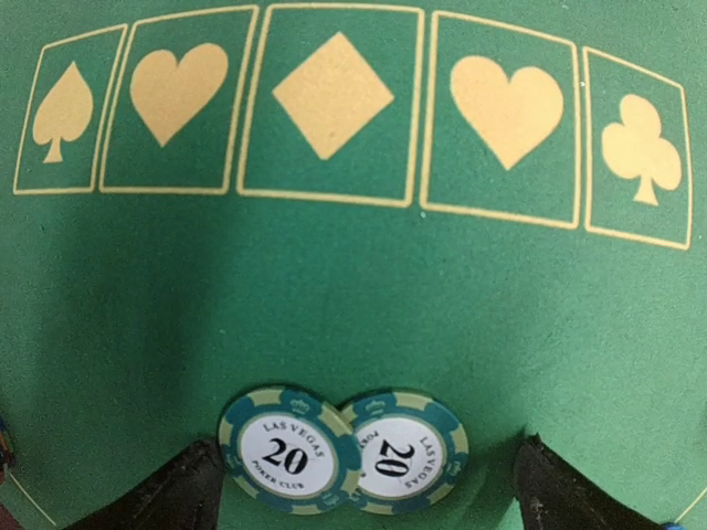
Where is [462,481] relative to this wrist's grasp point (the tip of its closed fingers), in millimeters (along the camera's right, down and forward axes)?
(27, 7, 0)

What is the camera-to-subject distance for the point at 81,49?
0.271 ft

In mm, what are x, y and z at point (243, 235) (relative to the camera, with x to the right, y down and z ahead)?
(-30, -10, 88)

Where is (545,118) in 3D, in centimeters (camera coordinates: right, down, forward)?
(4.7, -4.1, 8.4)

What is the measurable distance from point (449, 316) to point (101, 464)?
0.413 ft

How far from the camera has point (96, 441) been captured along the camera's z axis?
0.10m

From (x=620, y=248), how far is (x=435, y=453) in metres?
0.08

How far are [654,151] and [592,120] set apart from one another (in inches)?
0.95

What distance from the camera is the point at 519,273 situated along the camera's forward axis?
0.09 m

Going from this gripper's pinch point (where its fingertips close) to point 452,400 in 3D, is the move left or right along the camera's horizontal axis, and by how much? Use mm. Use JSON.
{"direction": "right", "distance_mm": 22}

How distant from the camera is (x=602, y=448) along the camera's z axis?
9.2cm

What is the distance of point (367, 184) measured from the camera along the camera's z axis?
86 millimetres

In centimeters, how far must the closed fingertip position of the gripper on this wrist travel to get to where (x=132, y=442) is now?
7.5

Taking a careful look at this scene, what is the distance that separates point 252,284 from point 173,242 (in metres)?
0.03

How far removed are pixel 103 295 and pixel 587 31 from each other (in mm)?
163

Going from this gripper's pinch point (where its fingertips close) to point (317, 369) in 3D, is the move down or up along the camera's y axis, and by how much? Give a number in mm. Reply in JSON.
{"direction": "up", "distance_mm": 29}

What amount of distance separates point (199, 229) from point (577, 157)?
0.330 feet

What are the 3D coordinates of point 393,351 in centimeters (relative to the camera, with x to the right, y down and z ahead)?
(0.7, 1.9, 9.0)

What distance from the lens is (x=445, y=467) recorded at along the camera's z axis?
91mm

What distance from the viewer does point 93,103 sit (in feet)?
0.28

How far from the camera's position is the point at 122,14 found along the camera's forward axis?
81mm

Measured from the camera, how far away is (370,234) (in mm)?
87
